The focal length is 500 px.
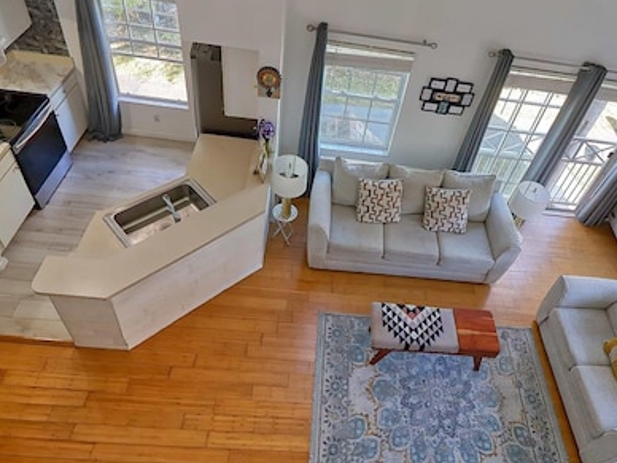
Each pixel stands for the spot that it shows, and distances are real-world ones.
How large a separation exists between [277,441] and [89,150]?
4312 millimetres

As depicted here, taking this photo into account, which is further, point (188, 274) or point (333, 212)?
point (333, 212)

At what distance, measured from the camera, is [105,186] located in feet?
20.0

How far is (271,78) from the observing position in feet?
14.5

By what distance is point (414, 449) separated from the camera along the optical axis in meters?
4.16

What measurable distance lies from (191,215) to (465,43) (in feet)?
10.5

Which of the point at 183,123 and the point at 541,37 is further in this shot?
the point at 183,123

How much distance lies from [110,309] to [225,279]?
1.16 m

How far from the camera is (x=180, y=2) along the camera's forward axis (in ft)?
13.0

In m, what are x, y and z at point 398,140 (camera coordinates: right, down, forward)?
(1.08, -1.08, 5.81)

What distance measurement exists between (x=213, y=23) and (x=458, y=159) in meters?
3.17

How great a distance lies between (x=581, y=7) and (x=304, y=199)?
144 inches

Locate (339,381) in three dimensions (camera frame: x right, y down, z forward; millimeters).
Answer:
(298, 1352, 4544)

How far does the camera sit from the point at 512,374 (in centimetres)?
469

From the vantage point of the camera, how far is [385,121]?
569 cm

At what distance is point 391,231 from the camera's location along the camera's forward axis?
210 inches

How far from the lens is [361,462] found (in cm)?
407

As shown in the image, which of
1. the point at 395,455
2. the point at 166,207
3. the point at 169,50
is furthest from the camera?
the point at 169,50

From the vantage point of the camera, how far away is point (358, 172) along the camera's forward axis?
5.35m

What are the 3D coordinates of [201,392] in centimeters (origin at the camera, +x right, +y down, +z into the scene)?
(-89, 136, 441)

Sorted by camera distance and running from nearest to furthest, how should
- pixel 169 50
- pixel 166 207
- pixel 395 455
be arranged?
pixel 395 455
pixel 166 207
pixel 169 50

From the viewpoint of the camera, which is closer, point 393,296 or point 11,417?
point 11,417

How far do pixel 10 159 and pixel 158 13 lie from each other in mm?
2162
